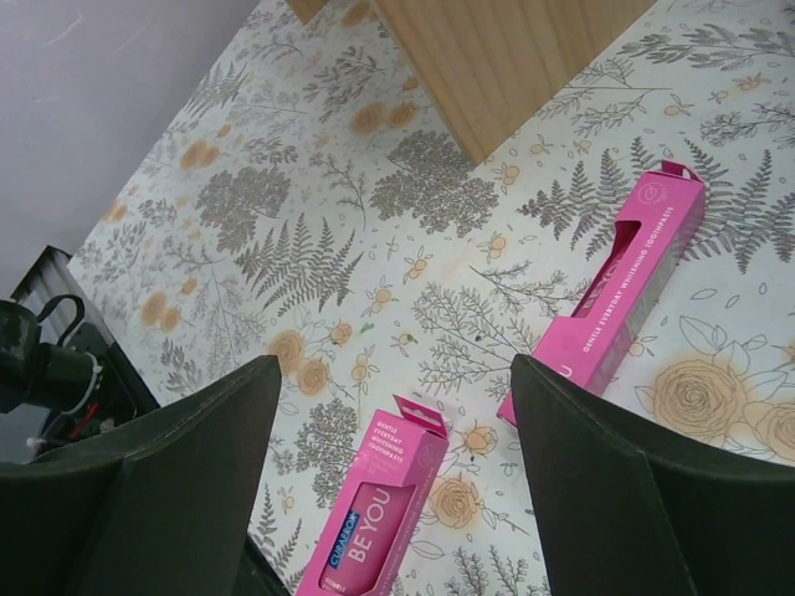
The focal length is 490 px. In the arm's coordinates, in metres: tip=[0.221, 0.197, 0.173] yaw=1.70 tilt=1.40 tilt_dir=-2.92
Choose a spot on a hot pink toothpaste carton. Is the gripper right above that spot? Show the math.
Hot pink toothpaste carton: at (584, 344)
Going straight down, the gripper lands at: (536, 457)
Offset right in the picture ~ 0.041 m
Offset up in the picture ~ 0.046 m
Picture right, in the arm's axes = (cos(yaw), sin(yaw)) = (cos(1.70), sin(1.70)) = (-0.129, 0.992)
Picture up, in the arm's axes = (-sin(yaw), cos(yaw)) = (-0.992, -0.129)
Move = offset right * picture right + offset up * picture up = 0.041 * (-0.129, 0.992) + 0.046 * (-0.992, -0.129) = (-0.051, 0.035) m
New position = tip + move = (0.221, 0.197) + (-0.051, 0.035) = (0.170, 0.232) m
Length of the move = sqrt((-0.051)**2 + 0.035**2) = 0.062 m
Lined up (within 0.02 m)? 0.062 >= 0.02, so no
